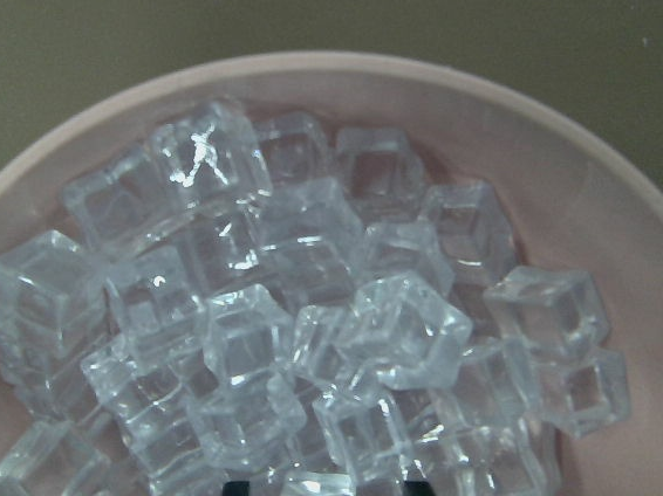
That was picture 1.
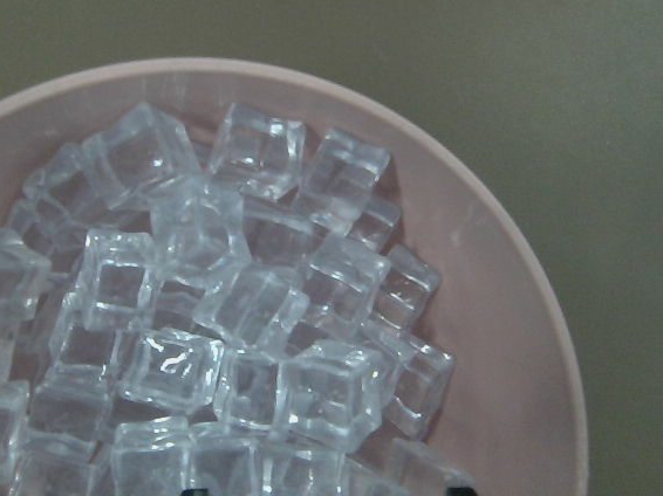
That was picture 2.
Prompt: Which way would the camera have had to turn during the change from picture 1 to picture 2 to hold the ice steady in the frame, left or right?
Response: left

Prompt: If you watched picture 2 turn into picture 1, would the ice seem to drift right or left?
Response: right

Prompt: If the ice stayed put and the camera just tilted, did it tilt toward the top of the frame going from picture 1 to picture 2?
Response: no

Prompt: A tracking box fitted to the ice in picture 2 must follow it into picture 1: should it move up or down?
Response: down

